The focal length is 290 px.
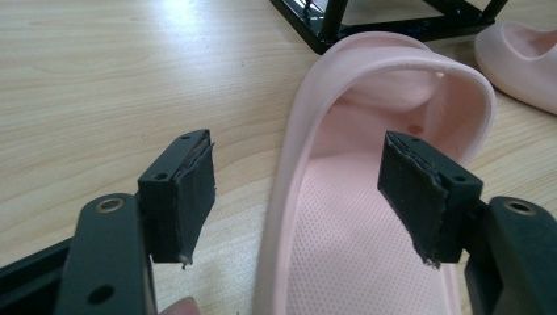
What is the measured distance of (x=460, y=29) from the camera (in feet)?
1.110

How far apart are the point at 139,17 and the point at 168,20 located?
0.026 m

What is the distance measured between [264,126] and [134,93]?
0.097 meters

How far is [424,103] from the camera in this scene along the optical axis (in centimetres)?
21.0

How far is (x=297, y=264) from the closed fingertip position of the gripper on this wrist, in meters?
0.072

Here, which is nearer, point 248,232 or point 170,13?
point 248,232

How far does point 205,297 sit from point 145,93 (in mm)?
149

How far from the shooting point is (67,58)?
0.218 metres

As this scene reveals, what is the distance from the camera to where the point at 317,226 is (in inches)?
6.38

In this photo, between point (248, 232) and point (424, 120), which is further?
point (424, 120)

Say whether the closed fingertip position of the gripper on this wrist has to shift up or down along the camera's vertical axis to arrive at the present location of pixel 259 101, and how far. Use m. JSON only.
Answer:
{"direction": "up", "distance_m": 0.039}

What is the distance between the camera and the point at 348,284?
0.479ft

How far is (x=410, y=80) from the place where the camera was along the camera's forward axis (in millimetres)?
211

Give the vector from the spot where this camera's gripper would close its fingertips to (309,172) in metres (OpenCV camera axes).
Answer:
(0.015, 0.014, 0.076)

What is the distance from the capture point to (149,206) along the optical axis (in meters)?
0.075

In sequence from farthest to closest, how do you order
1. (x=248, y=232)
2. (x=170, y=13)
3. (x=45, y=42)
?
(x=170, y=13) > (x=45, y=42) > (x=248, y=232)

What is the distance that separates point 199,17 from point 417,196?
0.275 metres

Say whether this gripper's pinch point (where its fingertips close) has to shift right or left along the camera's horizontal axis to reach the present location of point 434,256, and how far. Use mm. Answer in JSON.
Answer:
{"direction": "right", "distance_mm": 39}

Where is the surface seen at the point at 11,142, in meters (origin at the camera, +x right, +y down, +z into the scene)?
(-0.158, -0.009, 0.167)

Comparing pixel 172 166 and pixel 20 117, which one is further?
pixel 20 117

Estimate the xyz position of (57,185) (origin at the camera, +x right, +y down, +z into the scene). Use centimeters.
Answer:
(-12.2, 1.5, 15.5)

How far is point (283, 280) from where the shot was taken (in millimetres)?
138

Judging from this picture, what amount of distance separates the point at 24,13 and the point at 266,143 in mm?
243

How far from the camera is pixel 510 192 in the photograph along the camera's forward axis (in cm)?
20.2

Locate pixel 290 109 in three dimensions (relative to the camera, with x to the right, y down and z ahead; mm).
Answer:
(9, -37, 219)

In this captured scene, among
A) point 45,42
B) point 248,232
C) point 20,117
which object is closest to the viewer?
point 248,232

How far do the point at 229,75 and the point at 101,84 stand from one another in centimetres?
9.4
